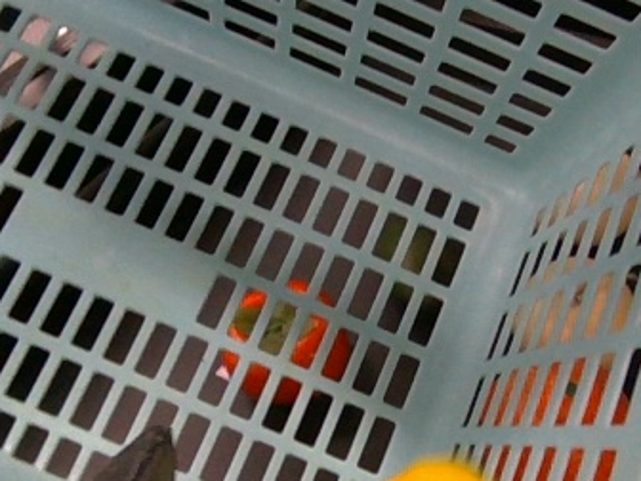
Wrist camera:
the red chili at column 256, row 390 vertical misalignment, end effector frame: down by 132 mm
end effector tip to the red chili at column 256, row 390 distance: 234 mm
